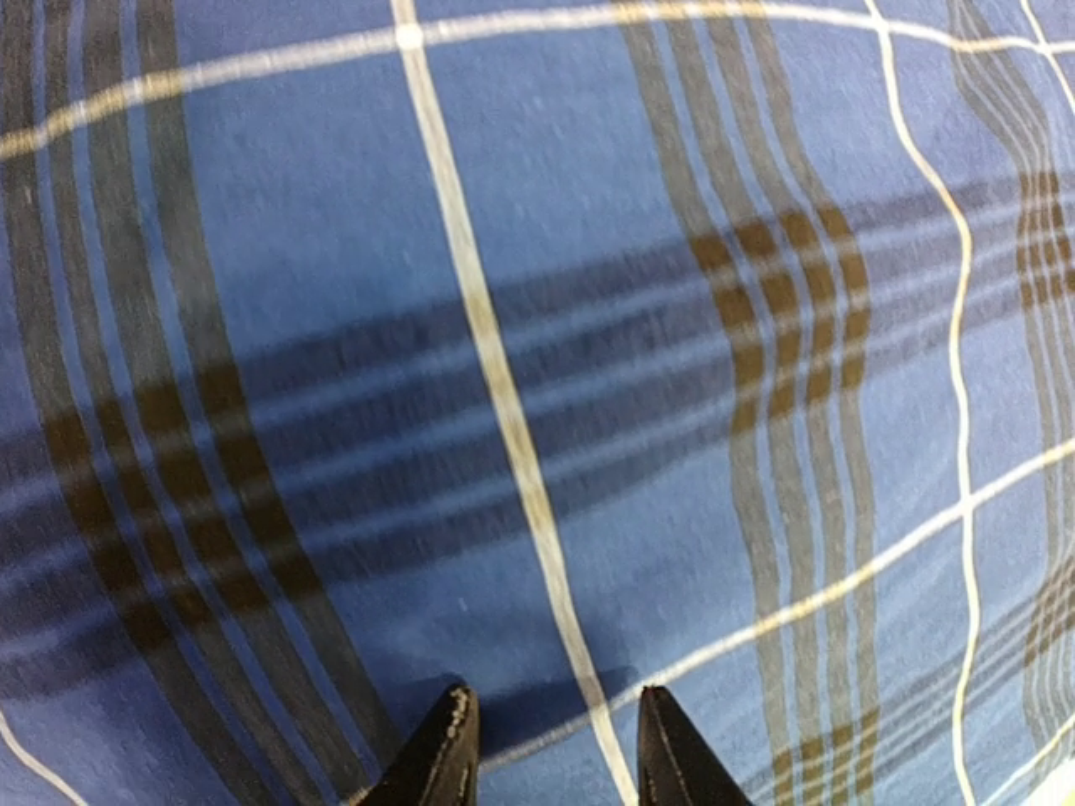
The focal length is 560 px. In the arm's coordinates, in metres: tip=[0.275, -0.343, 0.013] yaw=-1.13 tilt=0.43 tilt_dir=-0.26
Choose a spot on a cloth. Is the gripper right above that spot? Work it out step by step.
Cloth: at (568, 356)
Going straight down, the gripper lands at: (557, 710)
Error right in the image ~ 0.001 m
Error up in the image ~ 0.063 m
Image right, in the arm's axes = (cos(yaw), sin(yaw)) = (cos(-1.13), sin(-1.13)) = (0.427, -0.904)
Image up, in the arm's axes = (-sin(yaw), cos(yaw)) = (0.904, 0.427)
Move = error right * image right + error up * image up = 0.001 * (0.427, -0.904) + 0.063 * (0.904, 0.427) = (0.057, 0.026) m
New position = tip + move = (0.275, -0.343) + (0.057, 0.026) = (0.332, -0.317) m
Length of the move = sqrt(0.057**2 + 0.026**2) = 0.063 m
Lined up (within 0.02 m)? 0.063 >= 0.02, so no
